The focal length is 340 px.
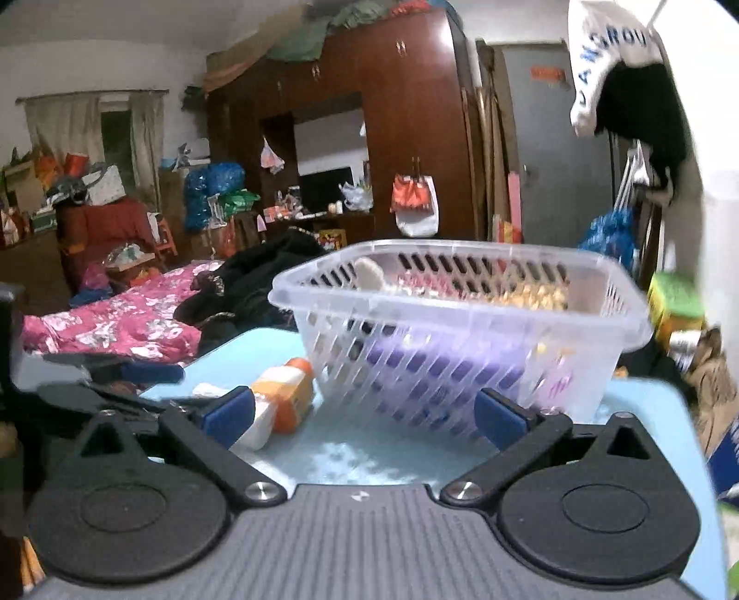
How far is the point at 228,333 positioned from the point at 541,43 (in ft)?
9.663

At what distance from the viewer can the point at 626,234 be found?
47.33 inches

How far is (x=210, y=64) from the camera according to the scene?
108.34 inches

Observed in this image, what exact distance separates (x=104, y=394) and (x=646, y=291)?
1698mm

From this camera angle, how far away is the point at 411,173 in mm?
2330

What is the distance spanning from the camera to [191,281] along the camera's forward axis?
1.771 meters

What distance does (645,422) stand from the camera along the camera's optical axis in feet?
0.740

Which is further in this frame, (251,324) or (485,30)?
(485,30)

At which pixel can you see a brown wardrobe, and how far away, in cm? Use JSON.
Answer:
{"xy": [393, 139], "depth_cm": 229.3}

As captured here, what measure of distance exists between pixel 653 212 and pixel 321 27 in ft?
8.904

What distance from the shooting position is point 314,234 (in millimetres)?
2923

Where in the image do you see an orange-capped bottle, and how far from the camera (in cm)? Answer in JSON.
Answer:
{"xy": [287, 393], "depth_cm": 28.6}

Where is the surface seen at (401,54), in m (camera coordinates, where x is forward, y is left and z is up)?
(1.993, -0.248, 1.861)

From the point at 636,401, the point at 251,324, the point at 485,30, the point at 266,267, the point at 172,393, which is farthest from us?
the point at 485,30

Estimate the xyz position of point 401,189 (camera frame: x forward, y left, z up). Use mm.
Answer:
(2353, -246, 861)

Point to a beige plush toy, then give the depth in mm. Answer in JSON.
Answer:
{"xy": [370, 275], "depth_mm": 366}

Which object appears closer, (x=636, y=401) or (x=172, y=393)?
(x=636, y=401)

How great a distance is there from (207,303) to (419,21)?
7.774 ft

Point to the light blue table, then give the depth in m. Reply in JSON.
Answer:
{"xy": [370, 455], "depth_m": 0.256}

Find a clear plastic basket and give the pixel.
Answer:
[462, 323]

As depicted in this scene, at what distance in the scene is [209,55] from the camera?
2.741m

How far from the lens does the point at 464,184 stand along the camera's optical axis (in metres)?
2.188

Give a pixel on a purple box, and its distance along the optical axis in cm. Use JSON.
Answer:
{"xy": [439, 365], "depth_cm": 21.7}
